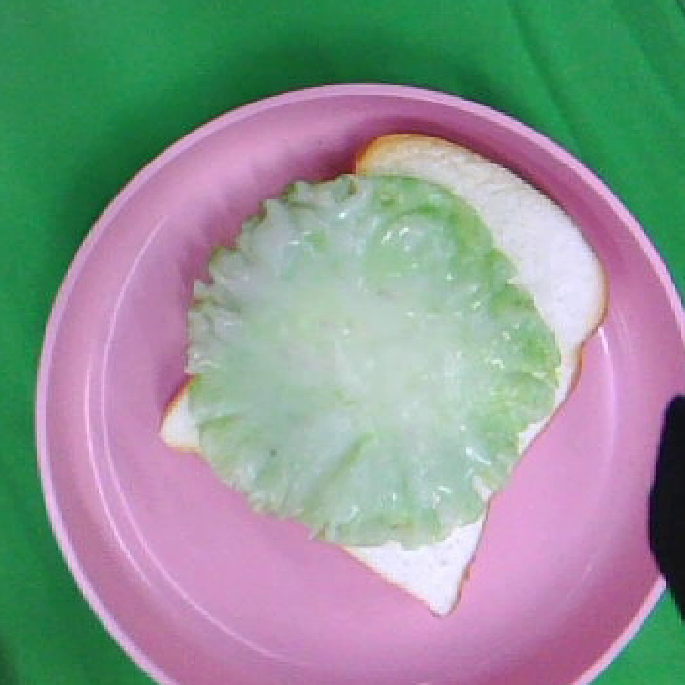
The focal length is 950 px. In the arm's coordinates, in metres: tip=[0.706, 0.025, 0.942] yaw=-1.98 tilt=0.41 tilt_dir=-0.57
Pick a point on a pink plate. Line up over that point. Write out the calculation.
Pink plate: at (248, 618)
Where the gripper would land: (216, 343)
Offset right in the image: about 0.013 m
Offset up in the image: about -0.089 m
Image right, in the arm's axes = (cos(yaw), sin(yaw)) = (cos(-1.98), sin(-1.98)) = (-0.398, -0.917)
Image up, in the arm's axes = (-sin(yaw), cos(yaw)) = (0.917, -0.398)
Move = offset right * image right + offset up * image up = 0.013 * (-0.398, -0.917) + (-0.089) * (0.917, -0.398) = (-0.087, 0.024) m
Goal = tip + move = (0.706, 0.025) + (-0.087, 0.024) = (0.619, 0.049) m
Distance to move = sqrt((-0.087)^2 + 0.024^2) = 0.090 m
Lined up before the move (within 0.02 m)? 0.090 >= 0.02, so no
